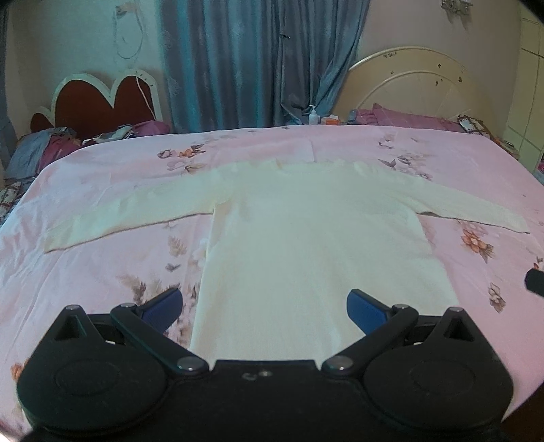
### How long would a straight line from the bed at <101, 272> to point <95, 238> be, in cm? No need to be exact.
Best guess: 10 centimeters.

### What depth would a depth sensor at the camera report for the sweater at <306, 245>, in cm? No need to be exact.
That's 39 centimeters.

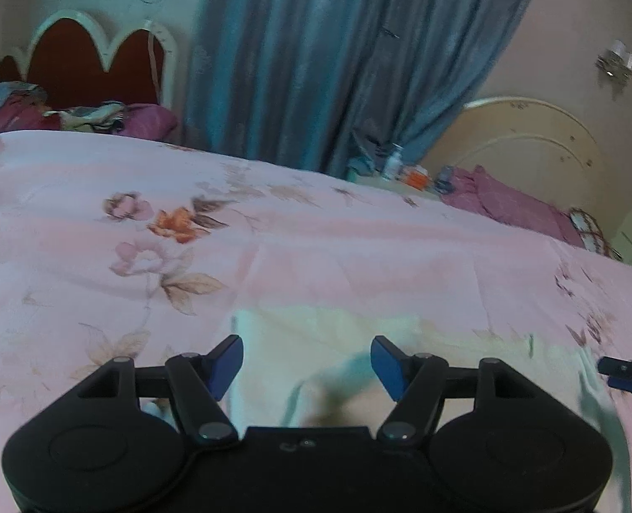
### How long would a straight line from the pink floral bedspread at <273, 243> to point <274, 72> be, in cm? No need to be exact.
Best guess: 122 centimeters.

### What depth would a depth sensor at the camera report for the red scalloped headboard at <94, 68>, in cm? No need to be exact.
That's 106 centimeters.

